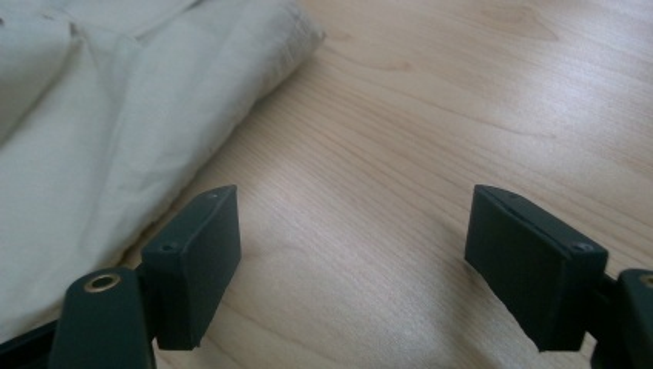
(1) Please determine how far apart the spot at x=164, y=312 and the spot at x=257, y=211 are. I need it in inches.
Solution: Around 2.1 in
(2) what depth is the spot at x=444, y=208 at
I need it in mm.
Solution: Around 114 mm
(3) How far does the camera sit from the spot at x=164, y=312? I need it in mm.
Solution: Around 63 mm
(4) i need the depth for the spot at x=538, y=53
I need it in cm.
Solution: Around 15.5 cm
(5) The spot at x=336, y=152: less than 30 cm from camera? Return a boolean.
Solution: True
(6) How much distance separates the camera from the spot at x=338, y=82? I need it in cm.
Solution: Around 14.5 cm
